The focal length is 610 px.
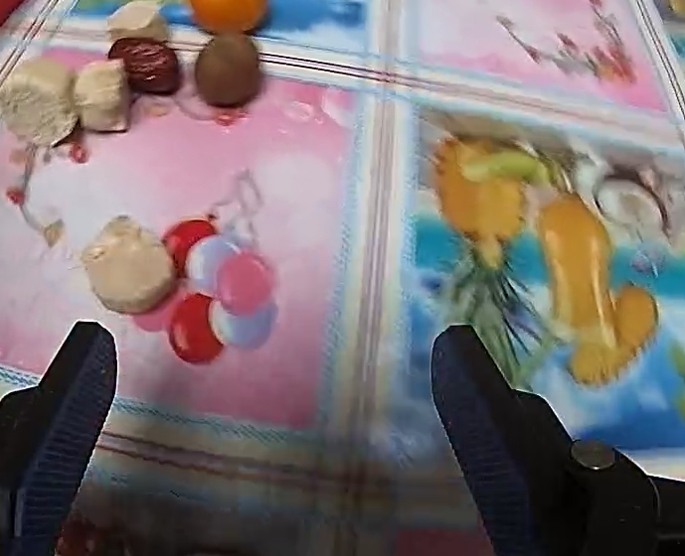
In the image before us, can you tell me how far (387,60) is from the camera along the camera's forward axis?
0.226 meters

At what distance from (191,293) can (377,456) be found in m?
0.067

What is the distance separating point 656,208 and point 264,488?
0.171 metres

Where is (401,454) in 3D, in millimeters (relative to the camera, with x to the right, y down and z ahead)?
(16, 46, 153)

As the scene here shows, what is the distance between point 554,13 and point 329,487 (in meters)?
0.237

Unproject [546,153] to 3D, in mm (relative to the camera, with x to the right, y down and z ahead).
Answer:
(77, -44, 216)

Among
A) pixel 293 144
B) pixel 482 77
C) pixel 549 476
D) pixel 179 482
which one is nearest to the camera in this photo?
pixel 549 476

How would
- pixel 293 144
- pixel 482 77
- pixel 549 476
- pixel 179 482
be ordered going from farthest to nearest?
1. pixel 482 77
2. pixel 293 144
3. pixel 179 482
4. pixel 549 476

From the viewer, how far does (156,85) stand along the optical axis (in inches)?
7.66

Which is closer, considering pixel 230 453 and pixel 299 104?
pixel 230 453

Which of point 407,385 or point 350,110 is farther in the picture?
point 350,110

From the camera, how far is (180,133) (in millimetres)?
194

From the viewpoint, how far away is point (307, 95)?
210 millimetres

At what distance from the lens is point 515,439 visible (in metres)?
0.085

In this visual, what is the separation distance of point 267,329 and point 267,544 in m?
0.059

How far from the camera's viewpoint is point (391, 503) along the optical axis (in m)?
0.146

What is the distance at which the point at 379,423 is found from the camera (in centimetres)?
15.7

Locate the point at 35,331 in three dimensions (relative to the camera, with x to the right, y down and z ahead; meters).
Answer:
(-0.083, 0.017, 0.153)

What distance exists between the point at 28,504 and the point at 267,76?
7.02 inches

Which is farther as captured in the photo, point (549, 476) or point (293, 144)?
point (293, 144)

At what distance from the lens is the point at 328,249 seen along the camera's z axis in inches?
7.14

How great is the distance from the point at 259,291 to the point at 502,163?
0.099 metres

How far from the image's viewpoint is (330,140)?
0.663 feet
